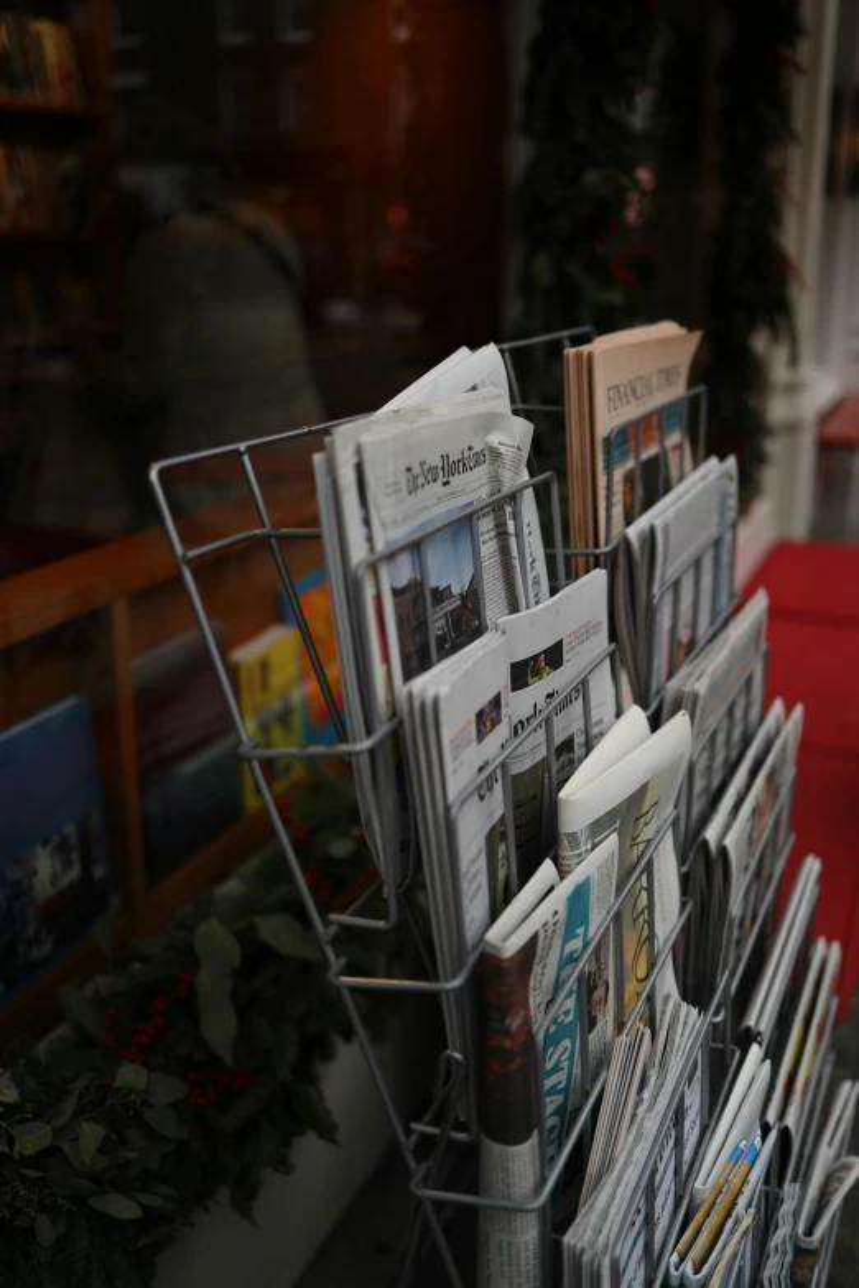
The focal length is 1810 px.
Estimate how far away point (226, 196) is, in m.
2.385
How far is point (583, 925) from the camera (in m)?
1.110
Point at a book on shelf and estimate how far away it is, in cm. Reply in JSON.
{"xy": [181, 752], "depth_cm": 192.2}
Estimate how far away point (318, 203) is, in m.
2.488
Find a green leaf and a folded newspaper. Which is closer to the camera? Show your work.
Green leaf: pixel (216, 1012), depth: about 146.8 cm
Folded newspaper: pixel (453, 563), depth: about 109.9 cm
Compare the depths: 109.9 < 146.8
Closer to the camera: folded newspaper
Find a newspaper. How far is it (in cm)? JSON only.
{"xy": [637, 820], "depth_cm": 118.2}
